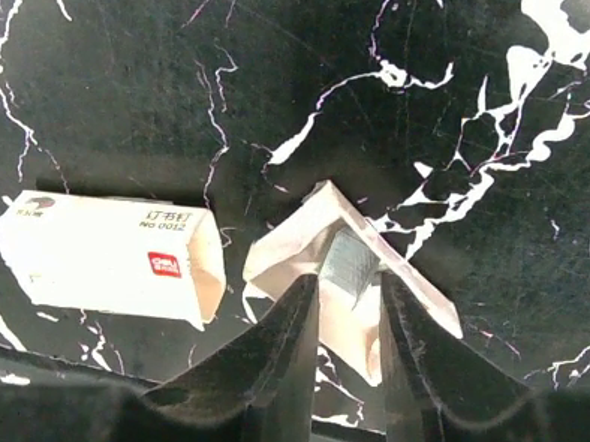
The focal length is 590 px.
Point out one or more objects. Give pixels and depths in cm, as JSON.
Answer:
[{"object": "staple strip", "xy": [351, 265], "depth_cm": 15.1}]

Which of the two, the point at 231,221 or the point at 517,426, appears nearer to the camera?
the point at 517,426

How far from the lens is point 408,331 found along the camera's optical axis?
4.10 inches

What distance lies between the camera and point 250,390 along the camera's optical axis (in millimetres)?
80

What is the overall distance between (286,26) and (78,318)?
5.46 inches

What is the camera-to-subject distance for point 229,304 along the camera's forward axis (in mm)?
190

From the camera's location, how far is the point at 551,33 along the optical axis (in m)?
0.110

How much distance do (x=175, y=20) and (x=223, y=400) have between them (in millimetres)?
85

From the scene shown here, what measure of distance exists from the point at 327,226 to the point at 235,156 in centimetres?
2.9

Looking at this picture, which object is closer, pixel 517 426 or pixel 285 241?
pixel 517 426

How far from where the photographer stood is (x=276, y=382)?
0.271 ft

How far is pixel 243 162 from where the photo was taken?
0.490ft

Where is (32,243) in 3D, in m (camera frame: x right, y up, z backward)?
(-0.068, -0.006, -0.160)

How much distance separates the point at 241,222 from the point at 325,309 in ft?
0.108

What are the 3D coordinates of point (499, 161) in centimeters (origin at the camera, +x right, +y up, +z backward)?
(4.7, 1.4, -13.2)

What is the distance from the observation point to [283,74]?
5.11 inches

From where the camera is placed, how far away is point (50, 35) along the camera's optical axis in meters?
0.137

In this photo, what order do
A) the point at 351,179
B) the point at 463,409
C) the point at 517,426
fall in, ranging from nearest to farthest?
the point at 517,426 < the point at 463,409 < the point at 351,179
